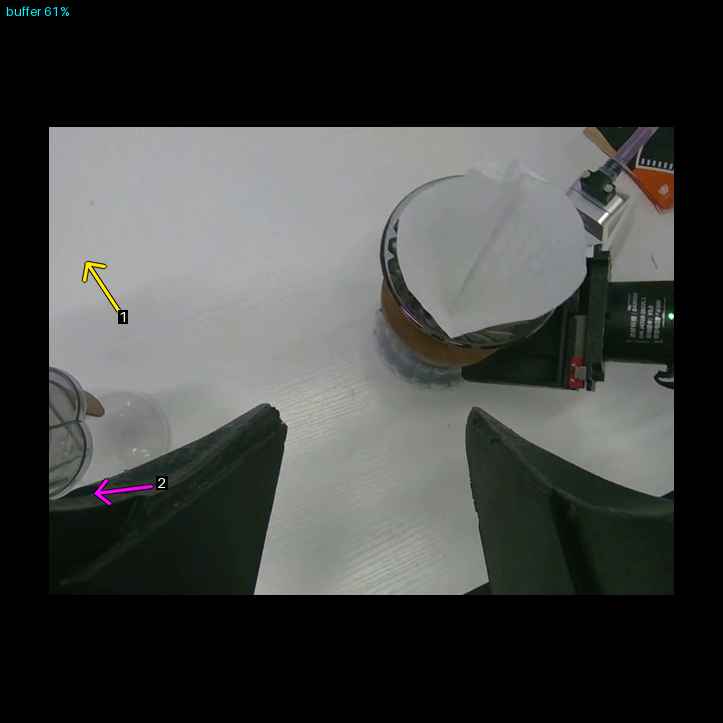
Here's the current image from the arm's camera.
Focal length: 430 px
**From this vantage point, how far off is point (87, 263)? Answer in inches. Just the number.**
16.0

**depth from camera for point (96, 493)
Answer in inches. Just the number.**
2.9

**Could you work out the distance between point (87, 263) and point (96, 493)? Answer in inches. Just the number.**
16.0

